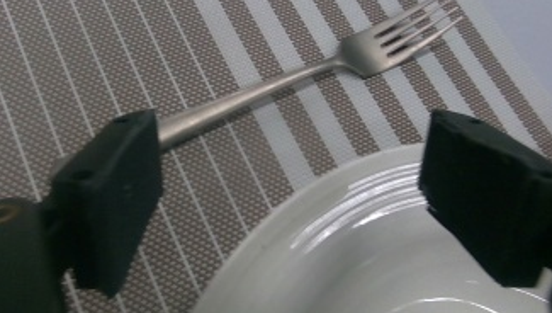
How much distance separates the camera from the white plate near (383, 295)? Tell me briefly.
0.128 m.
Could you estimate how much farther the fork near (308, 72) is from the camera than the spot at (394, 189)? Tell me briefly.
0.045 m.
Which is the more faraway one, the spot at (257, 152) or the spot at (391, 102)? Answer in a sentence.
I'd go with the spot at (391, 102).
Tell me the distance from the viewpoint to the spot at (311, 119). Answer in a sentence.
The spot at (311, 119) sits about 0.161 m away.
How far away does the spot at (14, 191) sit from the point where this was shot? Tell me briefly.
0.127 m from the camera.
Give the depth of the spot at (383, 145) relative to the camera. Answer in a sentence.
It's roughly 0.164 m from the lens.
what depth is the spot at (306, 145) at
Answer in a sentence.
That's 0.156 m.
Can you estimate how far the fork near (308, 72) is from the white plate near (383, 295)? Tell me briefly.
Looks like 0.098 m.
